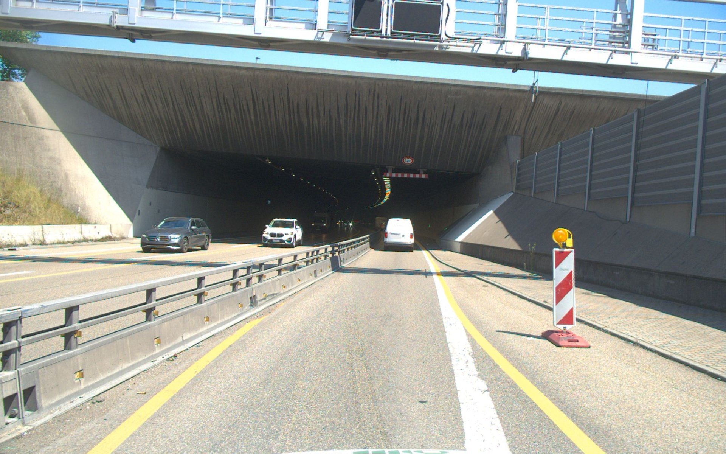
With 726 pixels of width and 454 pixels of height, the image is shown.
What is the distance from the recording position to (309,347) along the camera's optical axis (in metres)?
7.83

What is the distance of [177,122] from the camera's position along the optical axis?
3873cm

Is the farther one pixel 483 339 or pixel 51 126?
pixel 51 126

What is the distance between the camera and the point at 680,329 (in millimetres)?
10295

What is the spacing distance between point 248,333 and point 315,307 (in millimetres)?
2904

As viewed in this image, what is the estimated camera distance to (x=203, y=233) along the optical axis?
95.0ft

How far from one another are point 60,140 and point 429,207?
44.6 m

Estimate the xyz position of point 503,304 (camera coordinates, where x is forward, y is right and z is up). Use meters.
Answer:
(13.04, 2.88, -1.64)

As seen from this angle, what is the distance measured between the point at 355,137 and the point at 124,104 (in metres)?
14.4

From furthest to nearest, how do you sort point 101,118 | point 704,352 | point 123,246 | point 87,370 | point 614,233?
point 101,118
point 123,246
point 614,233
point 704,352
point 87,370

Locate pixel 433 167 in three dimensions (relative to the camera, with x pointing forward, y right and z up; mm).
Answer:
(40562, 4293, 3549)

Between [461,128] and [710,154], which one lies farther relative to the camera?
[461,128]

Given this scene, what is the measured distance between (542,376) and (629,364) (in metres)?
1.52

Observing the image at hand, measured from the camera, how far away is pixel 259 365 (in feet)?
22.5

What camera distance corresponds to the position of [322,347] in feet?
25.7

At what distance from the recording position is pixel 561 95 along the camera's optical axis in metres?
34.7

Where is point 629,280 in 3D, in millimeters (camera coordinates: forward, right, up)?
(17020, 7263, -1507)

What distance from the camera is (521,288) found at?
53.9ft

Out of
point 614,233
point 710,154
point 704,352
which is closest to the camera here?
point 704,352

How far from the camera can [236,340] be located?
806cm

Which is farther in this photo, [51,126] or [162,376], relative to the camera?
[51,126]

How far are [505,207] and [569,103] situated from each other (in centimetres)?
684

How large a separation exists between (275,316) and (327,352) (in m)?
2.89
